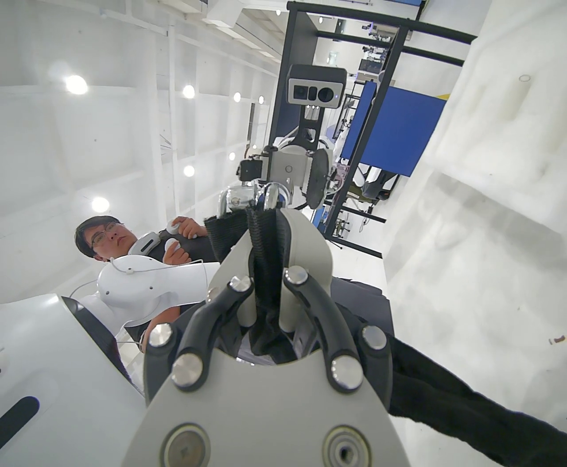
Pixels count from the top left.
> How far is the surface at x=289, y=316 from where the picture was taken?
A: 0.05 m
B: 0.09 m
B
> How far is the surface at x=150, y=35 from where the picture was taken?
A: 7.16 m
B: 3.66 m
B
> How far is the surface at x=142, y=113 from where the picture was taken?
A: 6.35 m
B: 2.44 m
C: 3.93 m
C
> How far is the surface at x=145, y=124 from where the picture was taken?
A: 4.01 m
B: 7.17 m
A
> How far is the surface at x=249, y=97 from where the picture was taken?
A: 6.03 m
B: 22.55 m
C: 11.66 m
A
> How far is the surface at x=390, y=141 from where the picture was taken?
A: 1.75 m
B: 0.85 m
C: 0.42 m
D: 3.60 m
A
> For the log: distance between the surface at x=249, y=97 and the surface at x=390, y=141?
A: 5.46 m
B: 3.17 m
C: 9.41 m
A
